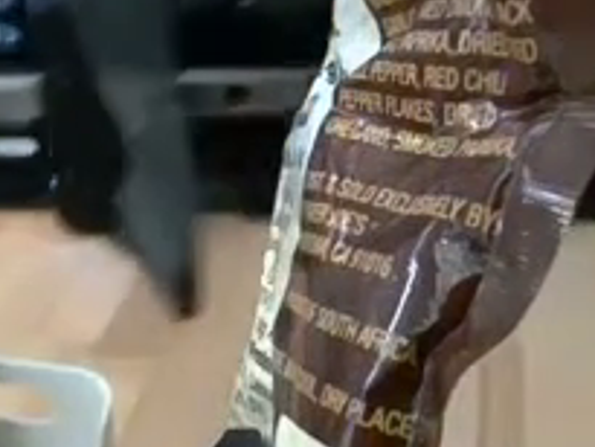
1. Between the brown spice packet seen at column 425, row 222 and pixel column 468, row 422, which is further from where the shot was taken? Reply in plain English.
Of pixel column 468, row 422 and the brown spice packet seen at column 425, row 222, the camera is farther from pixel column 468, row 422.
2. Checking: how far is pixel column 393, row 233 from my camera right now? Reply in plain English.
In this image, the depth of pixel column 393, row 233 is roughly 3.1 in.
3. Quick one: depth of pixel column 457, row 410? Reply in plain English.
From the lens, pixel column 457, row 410 is about 20.4 in away.
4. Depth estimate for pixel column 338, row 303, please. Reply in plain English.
From the lens, pixel column 338, row 303 is about 3.2 in away.
